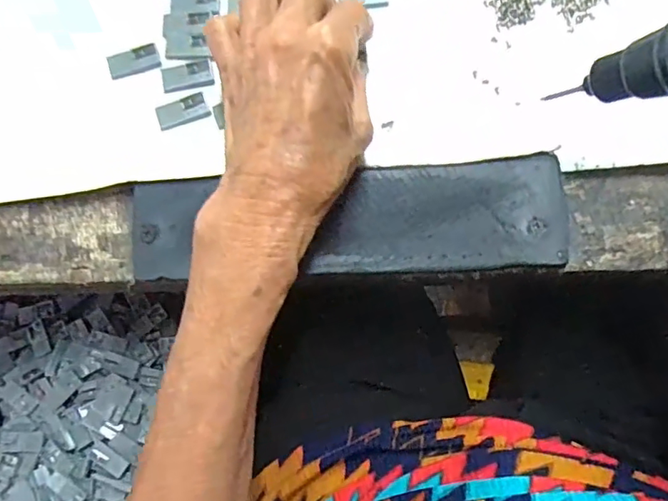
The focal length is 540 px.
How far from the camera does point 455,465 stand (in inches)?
11.17

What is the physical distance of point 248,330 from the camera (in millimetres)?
214

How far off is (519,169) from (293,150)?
0.404 ft

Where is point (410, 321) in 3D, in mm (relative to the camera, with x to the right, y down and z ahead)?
(56, 53, 398)

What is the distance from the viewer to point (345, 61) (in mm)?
215

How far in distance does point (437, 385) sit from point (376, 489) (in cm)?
11.6

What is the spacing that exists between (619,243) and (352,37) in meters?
0.17

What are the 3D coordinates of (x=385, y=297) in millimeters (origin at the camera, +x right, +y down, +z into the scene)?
(38, 35, 399)

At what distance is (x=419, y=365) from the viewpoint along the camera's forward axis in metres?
0.39

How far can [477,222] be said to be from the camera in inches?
10.46

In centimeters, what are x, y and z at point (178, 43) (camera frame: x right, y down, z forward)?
(-8.6, -11.4, 29.6)

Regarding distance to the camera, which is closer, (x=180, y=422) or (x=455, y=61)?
(x=180, y=422)

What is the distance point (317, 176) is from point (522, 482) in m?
0.19

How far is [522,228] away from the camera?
264 millimetres

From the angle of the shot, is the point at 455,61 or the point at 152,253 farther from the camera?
the point at 455,61

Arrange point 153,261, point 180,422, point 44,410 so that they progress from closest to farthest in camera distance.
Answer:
point 180,422 → point 153,261 → point 44,410

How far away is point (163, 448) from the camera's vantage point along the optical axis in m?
0.22

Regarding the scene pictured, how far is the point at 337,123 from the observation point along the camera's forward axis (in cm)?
22.0

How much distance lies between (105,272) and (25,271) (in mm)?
41

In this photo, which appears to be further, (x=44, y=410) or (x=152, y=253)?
(x=44, y=410)

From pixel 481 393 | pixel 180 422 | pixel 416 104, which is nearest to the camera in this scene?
pixel 180 422

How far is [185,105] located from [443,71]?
141 millimetres

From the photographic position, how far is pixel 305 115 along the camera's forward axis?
0.21m
